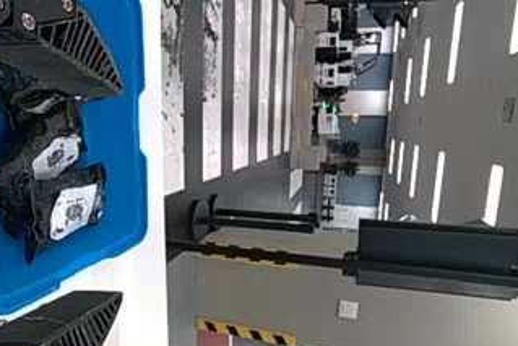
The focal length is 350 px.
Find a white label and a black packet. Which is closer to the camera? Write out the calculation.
White label: at (73, 205), depth: about 38.7 cm
Black packet: at (46, 151), depth: about 35.0 cm
Depths: 35.0 < 38.7
Closer: black packet
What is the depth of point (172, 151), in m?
2.288
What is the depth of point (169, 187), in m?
2.278
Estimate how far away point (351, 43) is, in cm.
913.8
